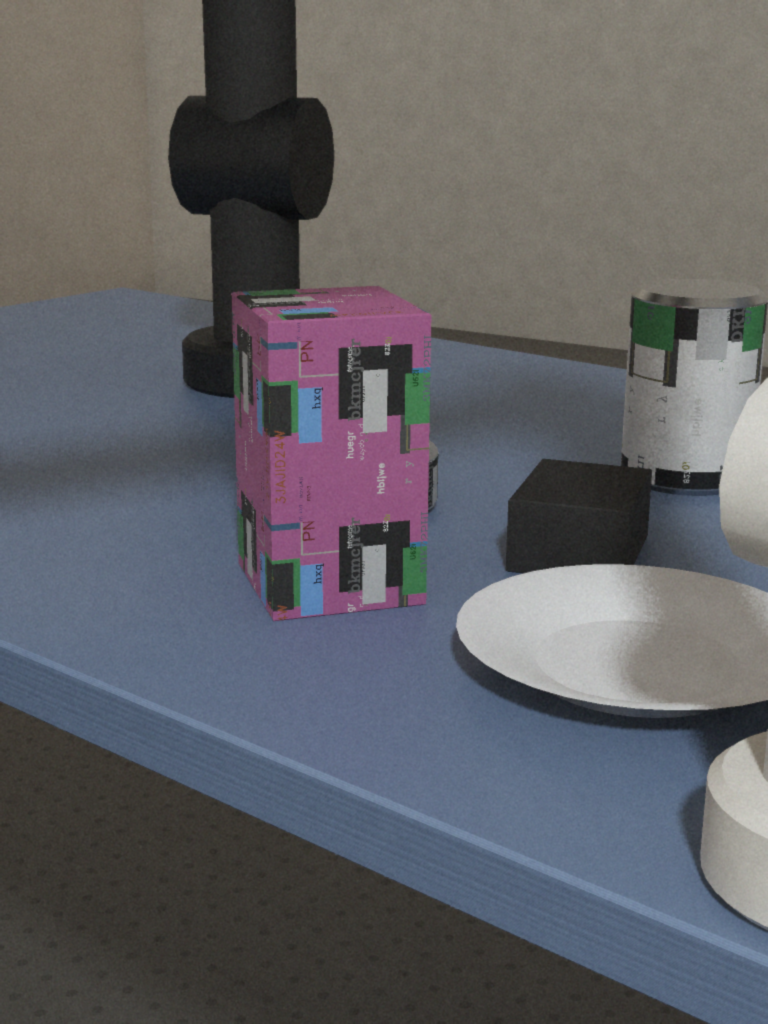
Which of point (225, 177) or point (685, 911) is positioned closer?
point (685, 911)

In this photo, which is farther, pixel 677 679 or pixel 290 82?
pixel 290 82

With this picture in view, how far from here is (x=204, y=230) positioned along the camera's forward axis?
5044 millimetres

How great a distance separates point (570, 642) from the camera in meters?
0.588

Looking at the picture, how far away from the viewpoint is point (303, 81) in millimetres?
4675

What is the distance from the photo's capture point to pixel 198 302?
1.360 meters

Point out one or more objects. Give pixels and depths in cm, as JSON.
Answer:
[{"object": "box", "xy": [577, 516], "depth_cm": 65.6}, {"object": "plate", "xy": [625, 637], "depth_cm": 59.3}]

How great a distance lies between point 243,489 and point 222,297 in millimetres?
378

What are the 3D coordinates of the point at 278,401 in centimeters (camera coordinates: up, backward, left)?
(4.5, -58.6, 4.3)

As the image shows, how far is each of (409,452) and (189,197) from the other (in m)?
0.447

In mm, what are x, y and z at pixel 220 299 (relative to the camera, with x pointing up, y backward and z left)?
(150, -1005, 115)

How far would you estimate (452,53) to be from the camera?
437.8 cm

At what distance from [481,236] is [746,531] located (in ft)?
13.781

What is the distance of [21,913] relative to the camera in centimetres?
152.8

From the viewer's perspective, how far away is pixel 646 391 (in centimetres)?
78.5

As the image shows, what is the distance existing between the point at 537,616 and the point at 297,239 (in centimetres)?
48.5

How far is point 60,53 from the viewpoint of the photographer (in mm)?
4626

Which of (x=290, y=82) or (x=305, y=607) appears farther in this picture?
(x=290, y=82)
